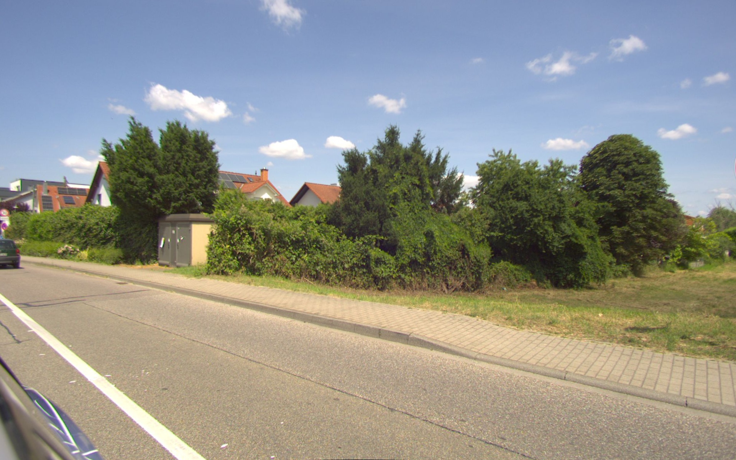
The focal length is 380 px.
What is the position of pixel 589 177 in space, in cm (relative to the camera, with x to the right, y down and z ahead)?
(2013, -440, 3391)

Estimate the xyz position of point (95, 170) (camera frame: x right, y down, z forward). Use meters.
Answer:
(-24.81, -5.32, 35.56)

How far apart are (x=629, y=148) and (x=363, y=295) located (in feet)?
98.8

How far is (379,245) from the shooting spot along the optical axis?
17704 mm

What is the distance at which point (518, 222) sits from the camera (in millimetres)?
23047

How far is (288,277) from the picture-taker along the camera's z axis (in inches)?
567

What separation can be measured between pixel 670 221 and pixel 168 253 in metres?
36.2

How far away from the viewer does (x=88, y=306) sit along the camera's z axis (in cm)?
826

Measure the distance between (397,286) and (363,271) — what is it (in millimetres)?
1937

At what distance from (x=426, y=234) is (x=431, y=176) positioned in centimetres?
439

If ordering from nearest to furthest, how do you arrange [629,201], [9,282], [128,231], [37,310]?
[37,310], [9,282], [128,231], [629,201]

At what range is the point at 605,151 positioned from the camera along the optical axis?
33.1m

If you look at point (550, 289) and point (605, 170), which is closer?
point (550, 289)

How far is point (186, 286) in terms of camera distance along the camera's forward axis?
1060cm

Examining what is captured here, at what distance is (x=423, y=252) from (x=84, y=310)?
1300 cm

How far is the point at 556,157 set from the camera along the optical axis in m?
29.2

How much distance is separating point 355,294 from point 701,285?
93.1ft

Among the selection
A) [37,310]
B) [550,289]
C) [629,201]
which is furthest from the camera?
[629,201]

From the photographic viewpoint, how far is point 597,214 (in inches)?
961

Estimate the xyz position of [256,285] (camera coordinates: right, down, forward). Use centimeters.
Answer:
(-287, 149, 1039)

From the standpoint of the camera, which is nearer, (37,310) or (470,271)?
(37,310)

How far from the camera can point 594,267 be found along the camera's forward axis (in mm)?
23658

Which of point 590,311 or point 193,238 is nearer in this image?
point 193,238
